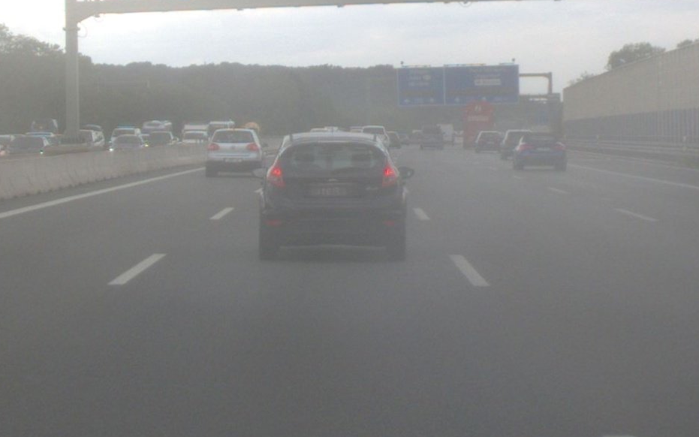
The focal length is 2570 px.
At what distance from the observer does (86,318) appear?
2019 centimetres

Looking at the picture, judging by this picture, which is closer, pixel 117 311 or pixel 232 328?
pixel 232 328

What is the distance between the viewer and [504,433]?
1297 cm

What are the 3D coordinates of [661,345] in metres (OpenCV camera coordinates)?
(2.22, 0.89, 18.29)

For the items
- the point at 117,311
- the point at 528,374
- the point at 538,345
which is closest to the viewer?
the point at 528,374

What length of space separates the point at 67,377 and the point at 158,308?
5.84 meters

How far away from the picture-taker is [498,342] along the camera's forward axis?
18468 mm

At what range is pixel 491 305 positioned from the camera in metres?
22.4

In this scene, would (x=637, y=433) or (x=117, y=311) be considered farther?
(x=117, y=311)

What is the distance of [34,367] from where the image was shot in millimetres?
16418

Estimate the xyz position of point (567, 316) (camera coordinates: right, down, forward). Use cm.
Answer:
(176, 78, 2074)

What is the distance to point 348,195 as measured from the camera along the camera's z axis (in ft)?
89.4

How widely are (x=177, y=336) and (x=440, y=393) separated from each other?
4.31 metres

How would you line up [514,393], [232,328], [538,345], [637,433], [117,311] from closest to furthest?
[637,433] < [514,393] < [538,345] < [232,328] < [117,311]

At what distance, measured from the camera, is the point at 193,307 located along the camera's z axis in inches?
848

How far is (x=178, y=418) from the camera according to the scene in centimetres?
1338

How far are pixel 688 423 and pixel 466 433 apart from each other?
4.24ft

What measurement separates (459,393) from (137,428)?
8.21 ft

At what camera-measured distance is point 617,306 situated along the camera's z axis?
2190cm

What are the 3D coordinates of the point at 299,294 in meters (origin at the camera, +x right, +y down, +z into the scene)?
(-0.46, 0.69, 23.56)

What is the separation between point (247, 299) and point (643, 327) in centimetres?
422

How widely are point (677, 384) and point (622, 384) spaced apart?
0.34m

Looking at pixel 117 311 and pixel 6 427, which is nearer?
pixel 6 427
